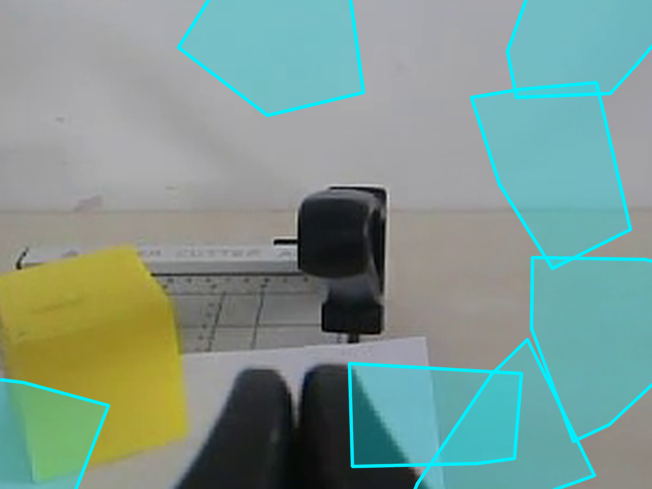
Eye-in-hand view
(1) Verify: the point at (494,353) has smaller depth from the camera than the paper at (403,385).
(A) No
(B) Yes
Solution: (A) No
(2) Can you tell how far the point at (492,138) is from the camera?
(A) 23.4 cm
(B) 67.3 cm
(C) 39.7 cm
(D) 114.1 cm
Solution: (B) 67.3 cm
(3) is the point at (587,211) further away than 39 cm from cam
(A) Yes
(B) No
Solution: (A) Yes
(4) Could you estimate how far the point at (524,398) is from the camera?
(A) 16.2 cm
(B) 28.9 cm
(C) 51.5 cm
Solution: (C) 51.5 cm
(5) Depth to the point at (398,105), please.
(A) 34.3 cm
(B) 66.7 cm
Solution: (B) 66.7 cm
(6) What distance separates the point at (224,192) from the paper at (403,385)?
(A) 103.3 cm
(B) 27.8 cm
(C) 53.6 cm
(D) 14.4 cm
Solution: (B) 27.8 cm
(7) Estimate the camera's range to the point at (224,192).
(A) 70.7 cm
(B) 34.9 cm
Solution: (A) 70.7 cm
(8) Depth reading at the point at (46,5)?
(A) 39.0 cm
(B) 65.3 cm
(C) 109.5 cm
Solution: (B) 65.3 cm
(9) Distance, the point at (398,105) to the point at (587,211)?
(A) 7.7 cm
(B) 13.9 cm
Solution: (B) 13.9 cm
